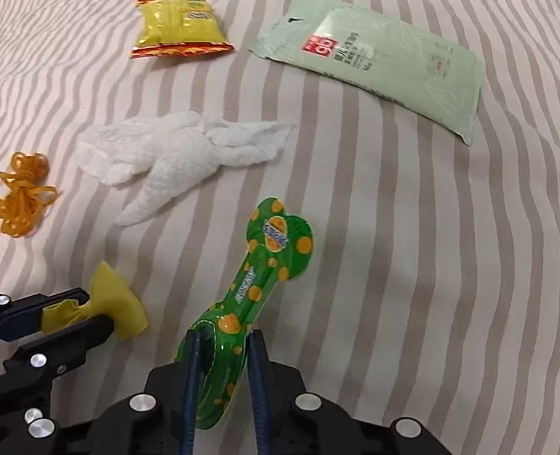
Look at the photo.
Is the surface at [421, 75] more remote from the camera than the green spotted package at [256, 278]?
Yes
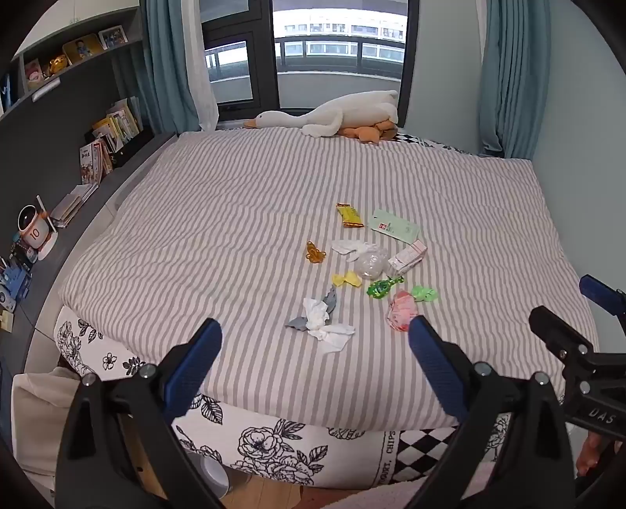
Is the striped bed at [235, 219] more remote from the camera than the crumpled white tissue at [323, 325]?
Yes
